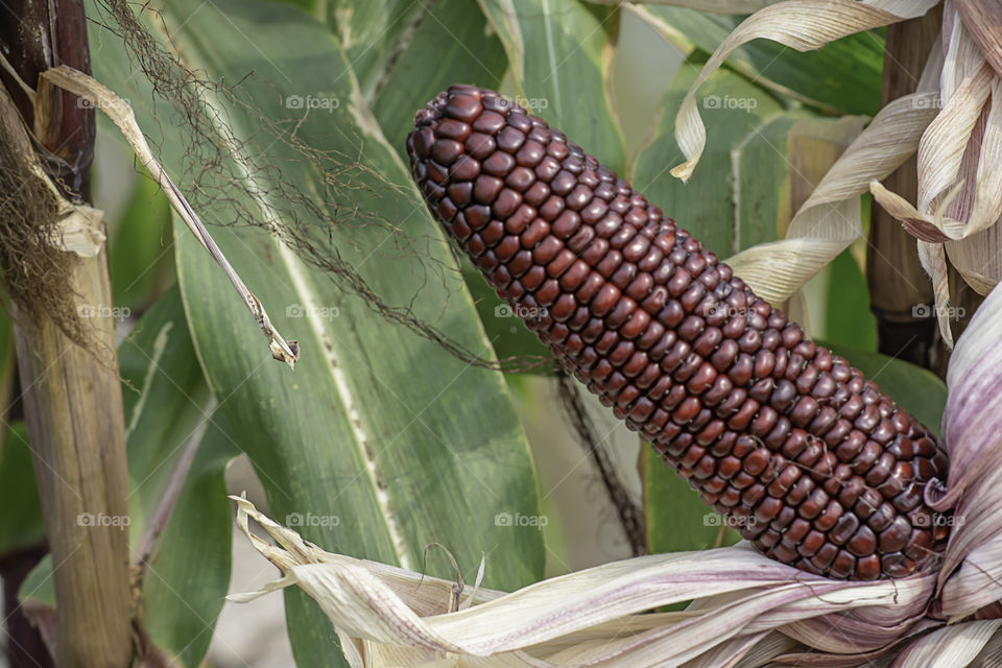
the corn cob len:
7 inches
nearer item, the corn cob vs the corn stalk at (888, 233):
the corn cob
